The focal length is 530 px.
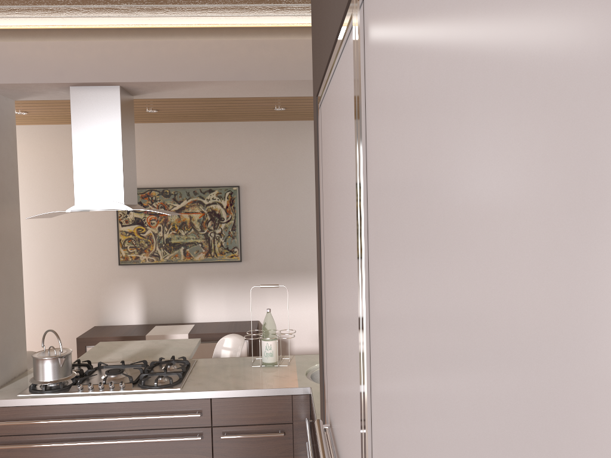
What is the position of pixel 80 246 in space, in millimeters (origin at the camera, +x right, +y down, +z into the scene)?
(-2336, 183, 5502)

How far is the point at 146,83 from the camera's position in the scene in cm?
262

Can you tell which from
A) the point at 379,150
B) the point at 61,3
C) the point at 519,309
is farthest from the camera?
the point at 61,3

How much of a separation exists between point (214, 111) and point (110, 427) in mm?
3105

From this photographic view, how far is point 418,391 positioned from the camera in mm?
387

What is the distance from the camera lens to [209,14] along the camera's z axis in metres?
2.44

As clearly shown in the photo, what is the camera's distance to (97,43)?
8.45 feet

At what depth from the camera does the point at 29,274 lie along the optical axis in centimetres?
549

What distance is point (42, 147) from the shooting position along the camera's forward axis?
544cm

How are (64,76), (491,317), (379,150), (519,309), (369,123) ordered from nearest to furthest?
1. (519,309)
2. (491,317)
3. (379,150)
4. (369,123)
5. (64,76)

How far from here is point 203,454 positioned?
261 centimetres

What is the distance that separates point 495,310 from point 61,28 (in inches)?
113

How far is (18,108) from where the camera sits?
4565 mm

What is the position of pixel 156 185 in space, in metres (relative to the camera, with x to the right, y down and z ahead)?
(-1.55, -0.46, 5.51)

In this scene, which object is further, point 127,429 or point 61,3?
point 127,429

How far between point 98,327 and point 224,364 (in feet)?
9.69

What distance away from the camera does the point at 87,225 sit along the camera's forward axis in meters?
5.50

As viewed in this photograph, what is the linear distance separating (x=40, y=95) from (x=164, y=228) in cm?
277

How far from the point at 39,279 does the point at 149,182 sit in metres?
1.52

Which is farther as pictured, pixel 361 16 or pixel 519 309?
pixel 361 16

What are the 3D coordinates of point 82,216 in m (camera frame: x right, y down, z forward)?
(-2.32, -0.13, 5.49)

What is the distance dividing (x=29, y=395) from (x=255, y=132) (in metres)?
3.56

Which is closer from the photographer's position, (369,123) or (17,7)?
(369,123)
